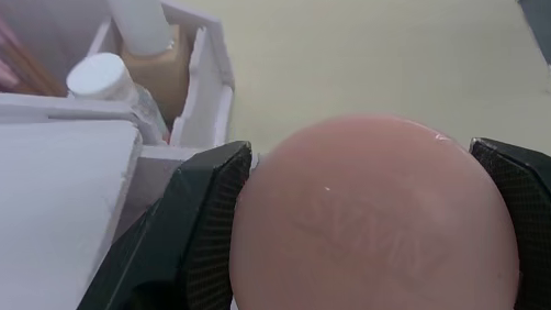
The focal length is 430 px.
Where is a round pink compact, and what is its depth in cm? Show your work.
Position in the image: (377, 261)
Edges: (232, 245), (516, 245)
Size in the image = 516 - 232 = 284 px
Actual size: about 5.1 cm
Distance from the camera = focal length * actual size / size in the image = 430 * 5.1 / 284 = 7.7 cm
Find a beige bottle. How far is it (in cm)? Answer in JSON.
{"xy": [157, 46], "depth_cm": 22.9}
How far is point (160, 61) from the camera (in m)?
0.231
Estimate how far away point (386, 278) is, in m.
0.070
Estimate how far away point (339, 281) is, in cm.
7.1
